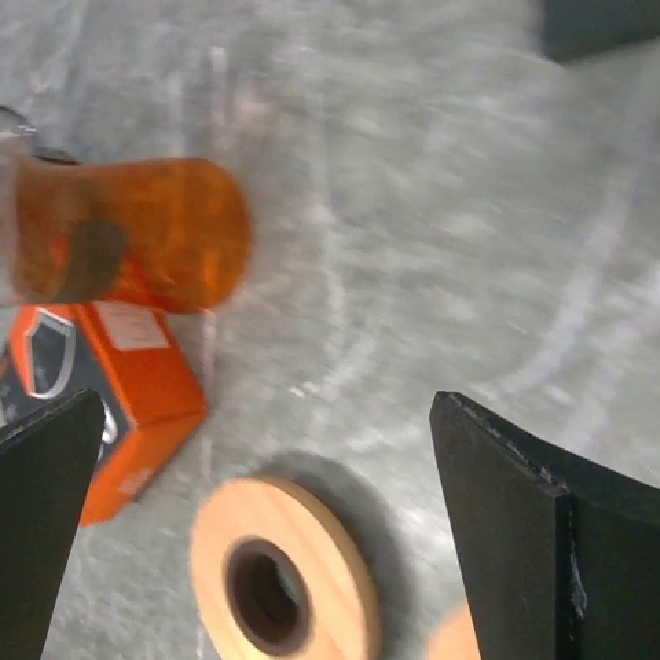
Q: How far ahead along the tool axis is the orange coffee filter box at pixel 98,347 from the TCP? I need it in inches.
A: 5.0
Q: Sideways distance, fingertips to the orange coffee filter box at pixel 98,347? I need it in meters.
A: 0.103 to the left
